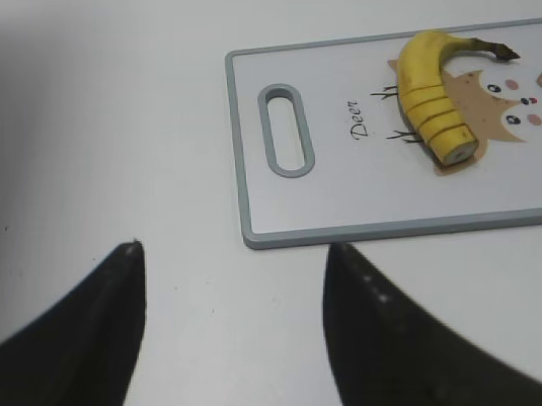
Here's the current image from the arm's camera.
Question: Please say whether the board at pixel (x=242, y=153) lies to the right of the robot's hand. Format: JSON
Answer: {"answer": true}

